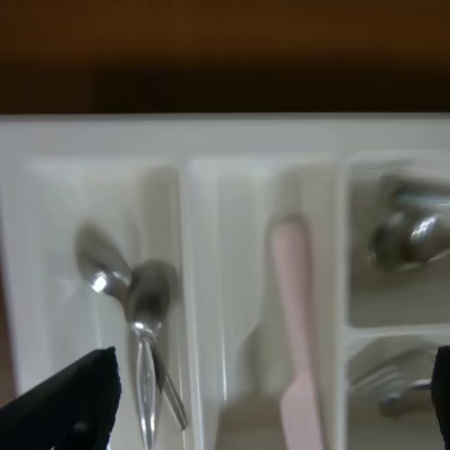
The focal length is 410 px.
> How big is the sideways gap from the hand to the cutlery tray @ (x=184, y=183), and which way?
[A] 49 millimeters to the right
[B] 49 millimeters to the left
[B]
> Sideways distance, fingertips to the spoon @ (x=411, y=241)?
[A] 84 millimeters to the left
[B] 84 millimeters to the right
[B]
> How far is the cutlery tray @ (x=184, y=183) in front of your fingers, counting only the gripper's forward direction?
[A] 69 millimeters
[B] 36 millimeters
[C] 130 millimeters
[C]
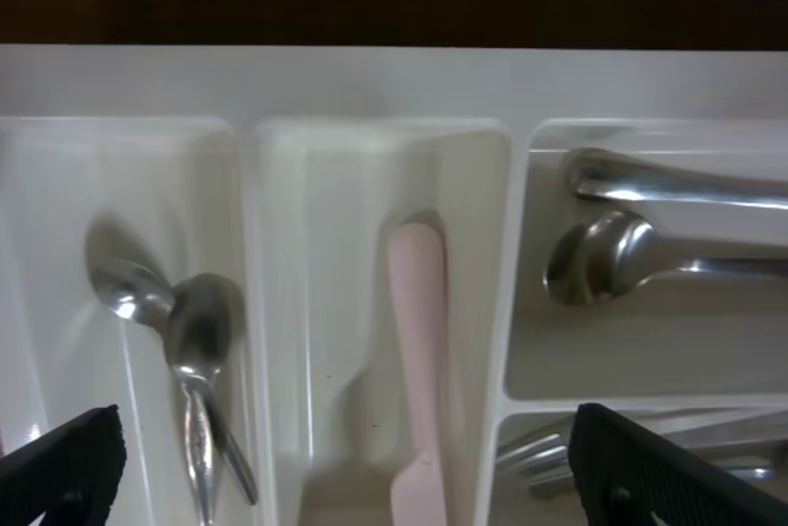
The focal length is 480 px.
> How big is the sideways gap from the hand to the metal spoon @ (x=613, y=253), and which way?
[A] 106 millimeters to the left
[B] 106 millimeters to the right
[B]
> Sideways distance, fingertips to the metal utensil @ (x=609, y=176)?
[A] 106 millimeters to the left
[B] 106 millimeters to the right
[B]
> How far is the metal utensil @ (x=609, y=176) in front of your fingers, counting only the gripper's forward direction?
[A] 118 millimeters
[B] 1165 millimeters
[C] 543 millimeters
[D] 253 millimeters
[A]
